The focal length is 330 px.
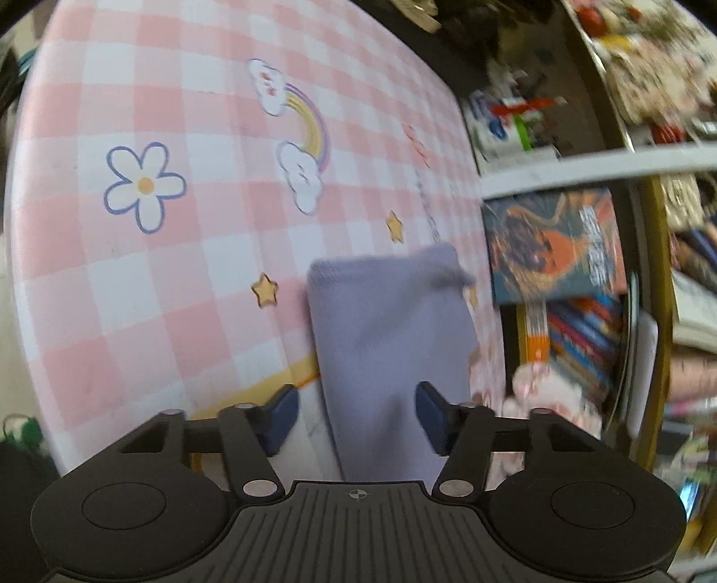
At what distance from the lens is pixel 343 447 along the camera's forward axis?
6.99 inches

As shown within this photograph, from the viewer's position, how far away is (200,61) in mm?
123

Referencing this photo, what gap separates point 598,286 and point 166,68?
570 millimetres

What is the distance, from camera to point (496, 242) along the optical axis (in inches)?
19.54

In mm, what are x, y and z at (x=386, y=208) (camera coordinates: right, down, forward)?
(21, -80, 257)

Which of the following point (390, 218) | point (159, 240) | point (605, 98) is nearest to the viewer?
point (159, 240)

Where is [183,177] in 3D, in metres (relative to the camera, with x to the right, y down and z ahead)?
(-0.076, -0.057, 0.123)

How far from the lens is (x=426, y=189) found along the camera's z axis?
327mm

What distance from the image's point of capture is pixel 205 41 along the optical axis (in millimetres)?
123

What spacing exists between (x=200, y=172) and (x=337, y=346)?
107mm

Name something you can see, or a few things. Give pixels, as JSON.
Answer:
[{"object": "lavender cloth", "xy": [385, 332]}]

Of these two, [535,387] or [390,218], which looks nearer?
[390,218]

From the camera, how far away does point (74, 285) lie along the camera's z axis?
8.5 centimetres

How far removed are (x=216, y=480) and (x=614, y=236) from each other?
58.5cm

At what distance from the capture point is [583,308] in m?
0.540

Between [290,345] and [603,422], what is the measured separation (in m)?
0.706

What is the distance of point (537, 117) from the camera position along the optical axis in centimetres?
55.4

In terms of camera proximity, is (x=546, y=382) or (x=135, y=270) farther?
(x=546, y=382)
